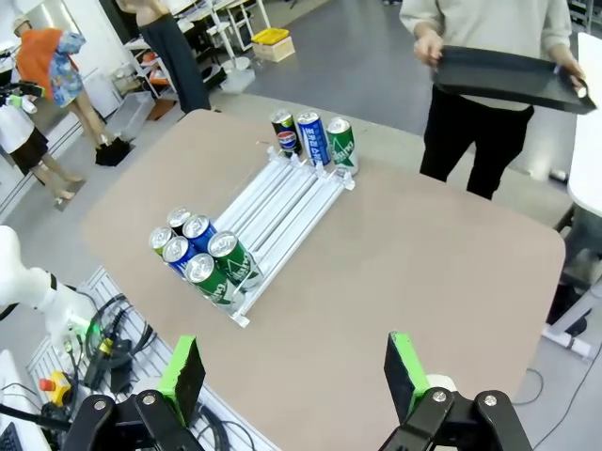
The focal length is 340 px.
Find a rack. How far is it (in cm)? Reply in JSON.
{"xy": [289, 196], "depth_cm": 75.4}
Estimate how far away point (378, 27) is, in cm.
305.0
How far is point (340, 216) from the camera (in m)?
0.694
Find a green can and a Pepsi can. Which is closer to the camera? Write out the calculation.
Green can: at (340, 132), depth ≈ 65.2 cm
Pepsi can: at (283, 121), depth ≈ 74.9 cm
Comparison: 65.2 < 74.9
Closer: green can
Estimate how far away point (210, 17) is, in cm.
278.4
